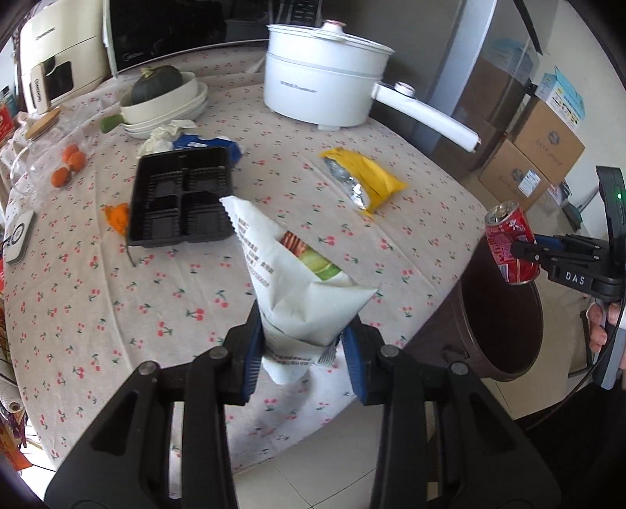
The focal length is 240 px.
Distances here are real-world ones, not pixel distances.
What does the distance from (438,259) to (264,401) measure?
23.9 centimetres

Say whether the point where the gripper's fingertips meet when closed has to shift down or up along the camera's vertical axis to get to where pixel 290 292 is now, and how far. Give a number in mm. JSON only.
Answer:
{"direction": "up", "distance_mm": 17}

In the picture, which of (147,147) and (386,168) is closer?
(147,147)

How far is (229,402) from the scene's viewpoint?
0.208ft

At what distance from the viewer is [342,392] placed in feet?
0.593

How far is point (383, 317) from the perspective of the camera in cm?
20.3

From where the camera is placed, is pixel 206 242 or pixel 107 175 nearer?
pixel 206 242

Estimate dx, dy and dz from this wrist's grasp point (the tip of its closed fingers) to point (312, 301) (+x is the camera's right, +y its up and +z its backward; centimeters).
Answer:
(0.4, 1.4, 4.2)

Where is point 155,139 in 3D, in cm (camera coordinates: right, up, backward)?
(-20.3, 14.7, -26.3)

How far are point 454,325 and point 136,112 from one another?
56.9 cm

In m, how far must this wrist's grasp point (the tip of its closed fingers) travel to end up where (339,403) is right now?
0.128

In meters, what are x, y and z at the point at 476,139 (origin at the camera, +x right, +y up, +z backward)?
(0.296, 0.183, -0.301)

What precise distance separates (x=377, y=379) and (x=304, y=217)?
0.208m

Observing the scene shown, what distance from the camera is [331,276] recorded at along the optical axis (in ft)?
0.307

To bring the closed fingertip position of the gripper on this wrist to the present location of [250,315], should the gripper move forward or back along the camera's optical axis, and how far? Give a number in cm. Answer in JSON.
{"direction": "back", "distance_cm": 3.0}

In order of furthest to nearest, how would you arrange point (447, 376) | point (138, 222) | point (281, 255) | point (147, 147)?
point (147, 147)
point (138, 222)
point (281, 255)
point (447, 376)

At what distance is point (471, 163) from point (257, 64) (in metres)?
0.938

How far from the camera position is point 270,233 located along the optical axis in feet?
0.314

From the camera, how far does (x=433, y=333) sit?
31.0 centimetres

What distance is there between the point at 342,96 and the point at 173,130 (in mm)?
269

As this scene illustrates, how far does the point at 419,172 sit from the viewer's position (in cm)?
36.3

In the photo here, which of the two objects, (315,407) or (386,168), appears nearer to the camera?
(315,407)

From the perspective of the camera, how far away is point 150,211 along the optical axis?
0.231 metres

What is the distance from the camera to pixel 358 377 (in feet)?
0.238

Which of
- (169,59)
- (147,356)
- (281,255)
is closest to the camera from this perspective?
(281,255)

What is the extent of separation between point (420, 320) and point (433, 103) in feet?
1.633

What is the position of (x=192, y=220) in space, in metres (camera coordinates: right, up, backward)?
(-0.119, 0.028, -0.240)
